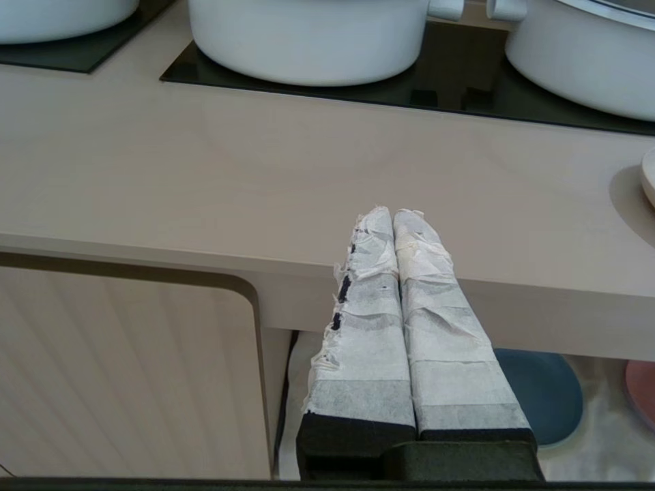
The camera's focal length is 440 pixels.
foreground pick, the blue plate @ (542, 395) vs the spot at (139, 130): The spot at (139, 130)
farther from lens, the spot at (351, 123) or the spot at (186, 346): The spot at (351, 123)
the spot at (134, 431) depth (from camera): 565 mm
